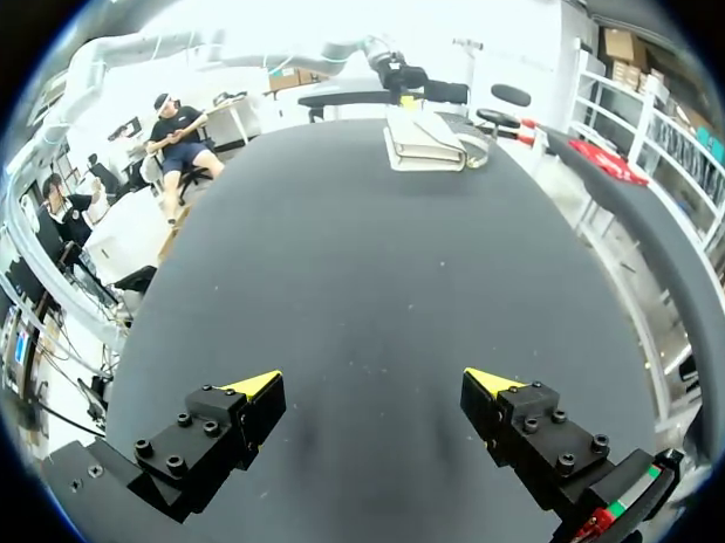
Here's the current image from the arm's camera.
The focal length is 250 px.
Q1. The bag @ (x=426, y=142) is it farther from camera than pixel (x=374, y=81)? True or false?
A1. False.

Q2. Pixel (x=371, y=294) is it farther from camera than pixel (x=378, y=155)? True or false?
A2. False.

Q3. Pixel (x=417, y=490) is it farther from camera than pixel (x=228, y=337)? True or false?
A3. False.

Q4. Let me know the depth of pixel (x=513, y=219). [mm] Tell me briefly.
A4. The camera is 320 mm from pixel (x=513, y=219).

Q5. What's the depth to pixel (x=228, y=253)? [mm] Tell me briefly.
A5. 297 mm or so.

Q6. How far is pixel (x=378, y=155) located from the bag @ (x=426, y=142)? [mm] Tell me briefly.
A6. I'd say 115 mm.

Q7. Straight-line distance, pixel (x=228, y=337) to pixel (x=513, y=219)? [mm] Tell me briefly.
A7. Somewhere around 404 mm.

